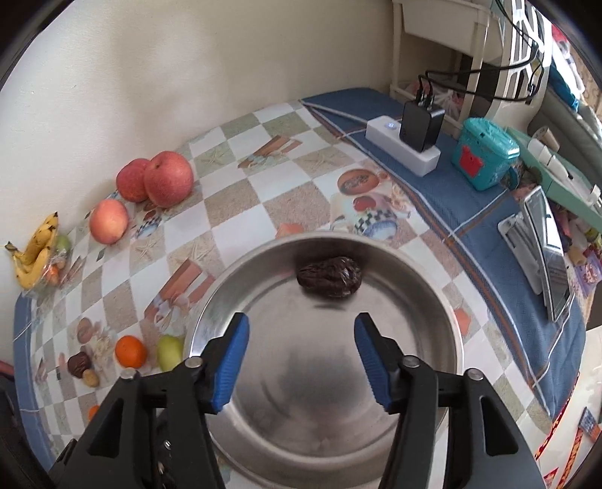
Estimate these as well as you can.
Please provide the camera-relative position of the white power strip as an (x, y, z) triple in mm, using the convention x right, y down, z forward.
(132, -153, 273)
